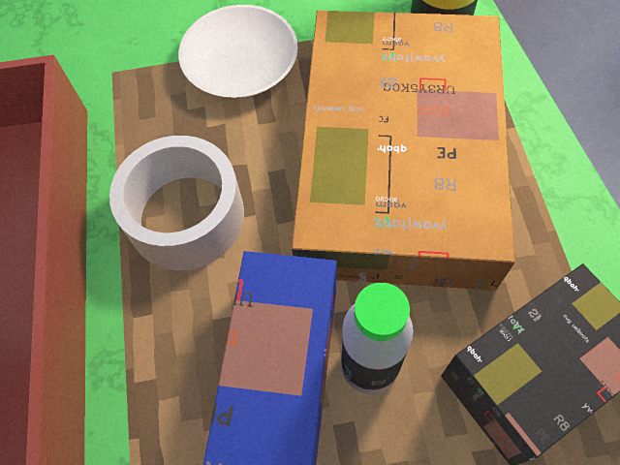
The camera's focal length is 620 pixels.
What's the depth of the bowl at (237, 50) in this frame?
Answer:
About 58.7 centimeters
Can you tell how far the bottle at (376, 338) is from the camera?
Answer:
About 34.1 centimeters
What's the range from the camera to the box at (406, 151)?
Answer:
About 46.9 centimeters
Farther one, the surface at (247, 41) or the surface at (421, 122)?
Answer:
The surface at (247, 41)
